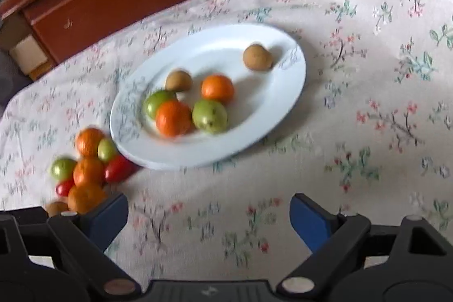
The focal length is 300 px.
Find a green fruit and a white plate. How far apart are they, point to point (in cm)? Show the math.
Green fruit: pixel (208, 114), depth ≈ 24.3 cm
White plate: pixel (265, 97), depth ≈ 26.4 cm
Gap in the image plane ≈ 5.2 cm
Depth gap = 26.4 - 24.3 = 2.1 cm
Straight-line distance = √(gap in the image plane² + depth gap²) = √(5.2² + 2.1²) = 5.6 cm
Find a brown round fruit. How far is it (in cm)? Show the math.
Pixel: (256, 57)
Edge pixels: (246, 48), (268, 70)
Apparent size = √((268 - 246)² + (70 - 48)²) = 31 px
Actual size ≈ 3.0 cm
Distance = focal length · actual size / apparent size = 300 · 3.0 / 31 = 29.0 cm
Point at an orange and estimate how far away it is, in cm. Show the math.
Pixel: (215, 86)
Edge pixels: (201, 83), (234, 92)
Apparent size = √((234 - 201)² + (92 - 83)²) = 34 px
Actual size ≈ 3.1 cm
Distance = focal length · actual size / apparent size = 300 · 3.1 / 34 = 27.4 cm
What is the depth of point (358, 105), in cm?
22.9
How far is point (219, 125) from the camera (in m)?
0.243
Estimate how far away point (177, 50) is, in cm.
36.4
